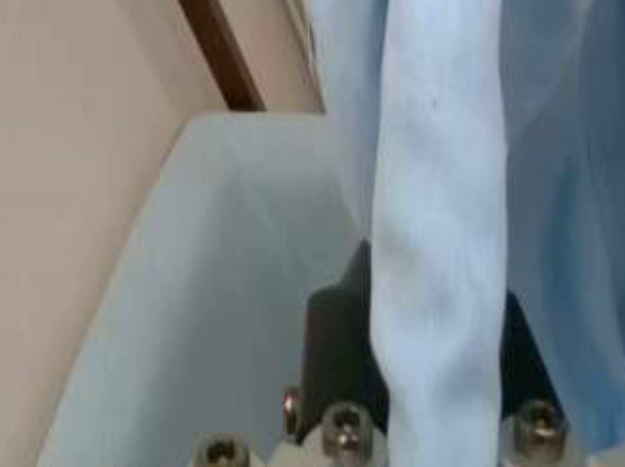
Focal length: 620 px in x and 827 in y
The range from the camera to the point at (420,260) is 9.9 cm.
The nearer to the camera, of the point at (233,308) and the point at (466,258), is the point at (466,258).
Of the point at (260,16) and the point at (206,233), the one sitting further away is the point at (260,16).
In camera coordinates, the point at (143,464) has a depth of 57.5 cm.
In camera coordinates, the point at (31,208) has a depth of 65.4 cm.
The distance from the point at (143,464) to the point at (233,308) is 19.0 cm.
